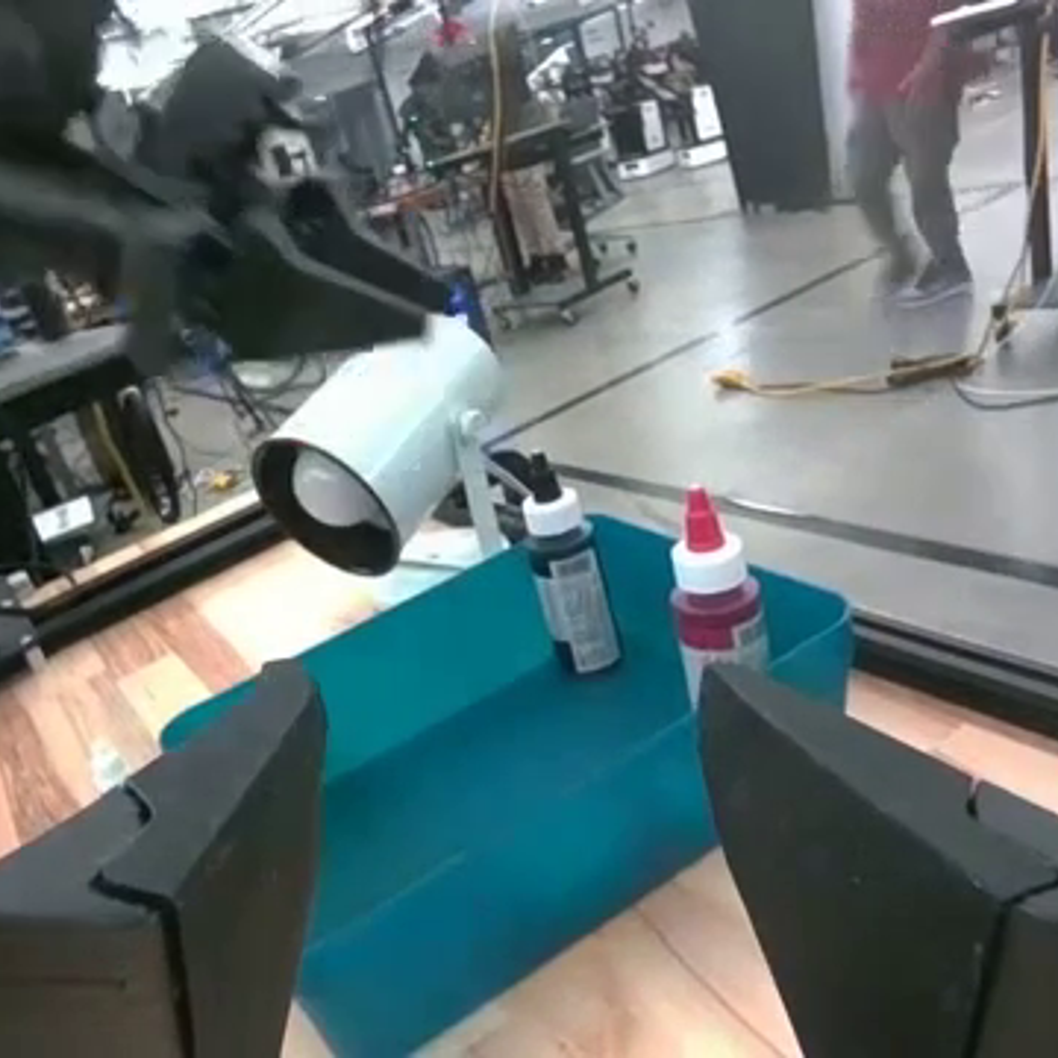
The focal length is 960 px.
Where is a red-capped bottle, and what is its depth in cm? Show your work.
Location: (718, 589)
Edges: (670, 601), (757, 584)
Size in the image = sqrt((757 - 670)^2 + (601 - 584)^2) = 89 px
True size ≈ 3.5 cm
Distance = focal length * true size / size in the image = 960 * 3.5 / 89 = 37.8 cm
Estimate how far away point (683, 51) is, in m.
4.715
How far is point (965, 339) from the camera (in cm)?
329.9
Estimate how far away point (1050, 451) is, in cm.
243.1
